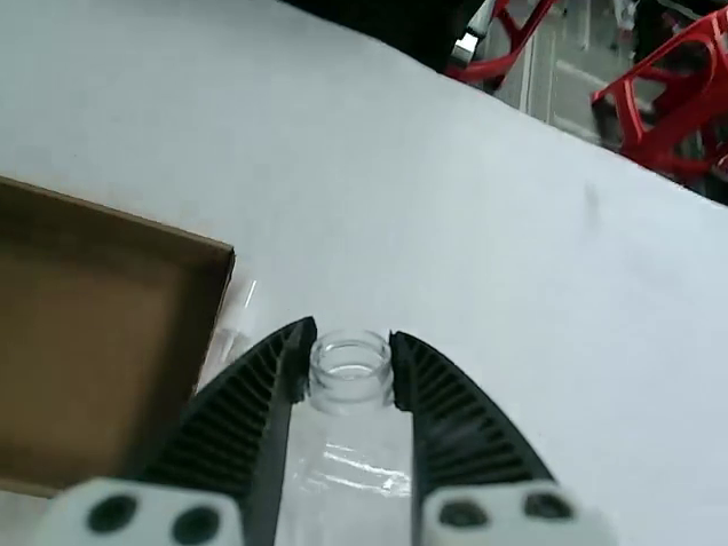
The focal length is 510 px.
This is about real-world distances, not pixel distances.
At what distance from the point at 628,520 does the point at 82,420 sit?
390 millimetres

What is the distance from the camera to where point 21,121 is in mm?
354

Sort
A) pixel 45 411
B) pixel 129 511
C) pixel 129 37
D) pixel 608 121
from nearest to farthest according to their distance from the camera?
pixel 129 511 → pixel 45 411 → pixel 129 37 → pixel 608 121

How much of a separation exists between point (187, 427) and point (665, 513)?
0.440 meters

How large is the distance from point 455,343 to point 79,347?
25.6 centimetres

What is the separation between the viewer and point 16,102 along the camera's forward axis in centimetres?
35.8

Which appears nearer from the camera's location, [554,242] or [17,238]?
[17,238]

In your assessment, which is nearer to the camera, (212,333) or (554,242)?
(212,333)

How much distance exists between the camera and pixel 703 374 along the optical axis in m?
0.464

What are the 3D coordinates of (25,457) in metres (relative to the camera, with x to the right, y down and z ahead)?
(-0.183, 0.100, 0.282)

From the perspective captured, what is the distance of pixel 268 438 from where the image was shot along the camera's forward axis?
9.8 cm

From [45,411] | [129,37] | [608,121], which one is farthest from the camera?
[608,121]

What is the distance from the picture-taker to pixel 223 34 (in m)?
0.427

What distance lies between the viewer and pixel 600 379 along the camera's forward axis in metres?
0.429

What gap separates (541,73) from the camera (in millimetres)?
1434

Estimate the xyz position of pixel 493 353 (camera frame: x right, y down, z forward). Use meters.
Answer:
(0.103, 0.063, 0.406)

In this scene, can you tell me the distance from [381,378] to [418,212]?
1.029 feet

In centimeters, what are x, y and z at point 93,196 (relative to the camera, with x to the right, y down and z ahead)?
(-18.2, -5.2, 35.2)

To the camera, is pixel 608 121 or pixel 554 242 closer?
pixel 554 242

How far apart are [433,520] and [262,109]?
0.390m

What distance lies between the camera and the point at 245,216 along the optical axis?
381 mm

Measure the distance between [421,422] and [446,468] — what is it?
13 millimetres

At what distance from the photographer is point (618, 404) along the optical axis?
425 millimetres
